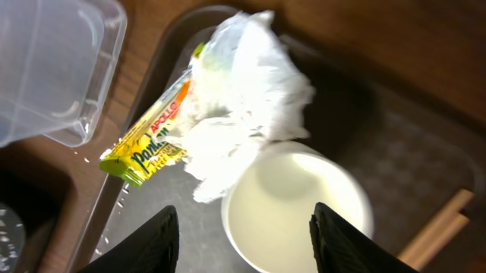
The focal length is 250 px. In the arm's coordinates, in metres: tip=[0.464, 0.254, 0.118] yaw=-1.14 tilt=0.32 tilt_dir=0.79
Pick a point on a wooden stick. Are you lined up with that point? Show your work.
Wooden stick: pixel (444, 216)
Spot straight below the gripper: (257, 161)
Gap right in the image ≈ 0.158 m
Gap up in the image ≈ -0.046 m
Image right, in the arm's axes = (cos(yaw), sin(yaw)) = (cos(-1.14), sin(-1.14)) = (0.418, -0.909)
Image up, in the arm's axes = (-sin(yaw), cos(yaw)) = (0.909, 0.418)
Move = gap right * image right + gap up * image up = 0.158 * (0.418, -0.909) + (-0.046) * (0.909, 0.418) = (0.024, -0.163) m
New position = tip + move = (0.464, 0.254) + (0.024, -0.163) = (0.488, 0.091) m
Length of the move = sqrt(0.024^2 + (-0.163)^2) = 0.165 m
Lined up (within 0.02 m)? 0.165 >= 0.02, so no
